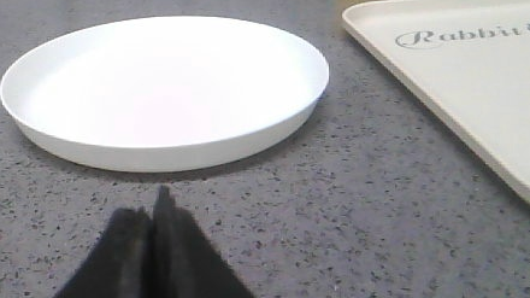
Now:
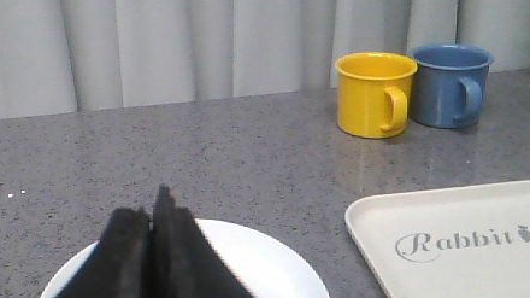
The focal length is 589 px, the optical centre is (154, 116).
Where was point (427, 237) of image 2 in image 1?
[429, 33]
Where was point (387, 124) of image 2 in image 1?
out of view
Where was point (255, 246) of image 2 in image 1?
[246, 37]
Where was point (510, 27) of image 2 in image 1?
out of view
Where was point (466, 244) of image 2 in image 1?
[471, 37]
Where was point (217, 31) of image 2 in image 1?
out of view
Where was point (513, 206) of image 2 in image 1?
[522, 11]
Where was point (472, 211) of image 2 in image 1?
[478, 15]
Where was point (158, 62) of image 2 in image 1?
out of view
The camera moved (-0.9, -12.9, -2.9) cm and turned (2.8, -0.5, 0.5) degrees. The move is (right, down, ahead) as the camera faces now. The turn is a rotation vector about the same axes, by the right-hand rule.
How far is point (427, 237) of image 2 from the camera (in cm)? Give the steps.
Same point in image 1: (429, 33)
Lens distortion: small
With the camera's turn undone = (429, 33) rotated by (-2.8, 0.5, -0.5) degrees = (433, 59)
Shift in y = 59 - 237 = -178 px
Pixels from centre = 59 - 116 = -57 px
Depth = (focal length * move down - pixels from centre * move ahead) / shift = (589 * (-12.9) - (-57) * (-2.9)) / (-178) = (-7598.1 - 165.3) / (-178) = -7763.4 / (-178) = 43.6 cm
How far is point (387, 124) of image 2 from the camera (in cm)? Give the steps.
Same point in image 1: out of view, so can't triangulate
Depth by eye ~ 58.4 cm
